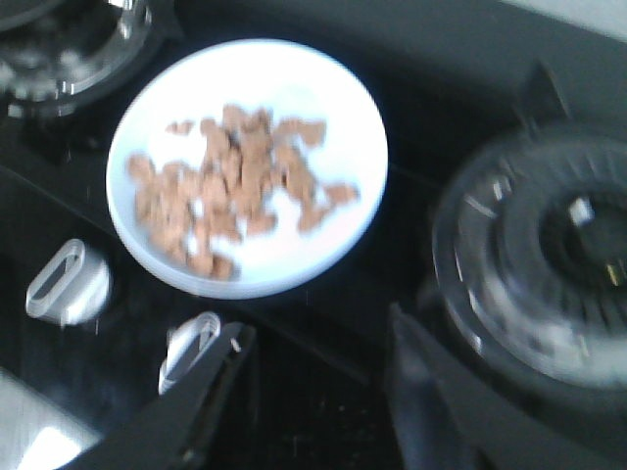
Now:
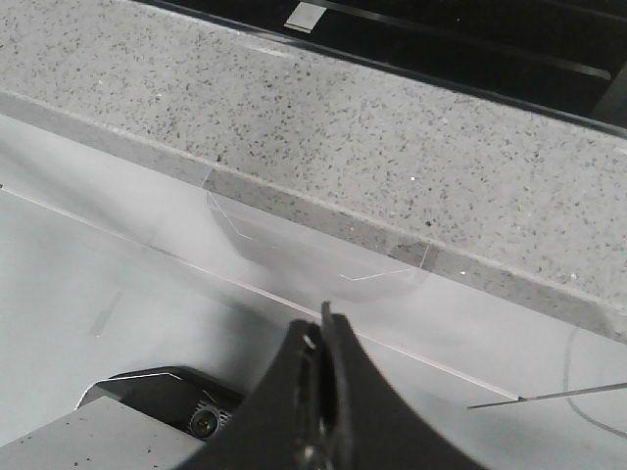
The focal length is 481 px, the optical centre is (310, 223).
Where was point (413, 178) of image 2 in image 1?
out of view
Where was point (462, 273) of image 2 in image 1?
out of view
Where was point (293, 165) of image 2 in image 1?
out of view
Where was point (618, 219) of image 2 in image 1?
out of view
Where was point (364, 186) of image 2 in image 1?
out of view
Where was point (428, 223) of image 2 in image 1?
out of view
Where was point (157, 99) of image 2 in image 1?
out of view
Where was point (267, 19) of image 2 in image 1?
out of view
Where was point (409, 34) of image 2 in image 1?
out of view
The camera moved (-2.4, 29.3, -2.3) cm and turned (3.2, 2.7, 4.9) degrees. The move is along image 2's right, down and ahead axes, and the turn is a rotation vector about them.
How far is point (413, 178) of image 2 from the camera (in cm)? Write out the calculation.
Same point in image 1: out of view, so can't triangulate
Depth by eye ~ 24.1 cm
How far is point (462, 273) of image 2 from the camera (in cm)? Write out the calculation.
Same point in image 1: out of view, so can't triangulate
Depth by eye ~ 24.1 cm
